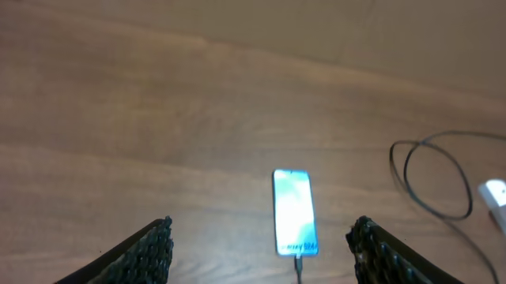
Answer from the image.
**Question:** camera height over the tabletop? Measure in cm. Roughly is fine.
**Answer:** It's 46 cm up.

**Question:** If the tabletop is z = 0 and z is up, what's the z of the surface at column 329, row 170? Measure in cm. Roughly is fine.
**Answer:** Its height is 0 cm.

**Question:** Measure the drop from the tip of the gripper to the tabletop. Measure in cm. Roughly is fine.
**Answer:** The drop is 37 cm.

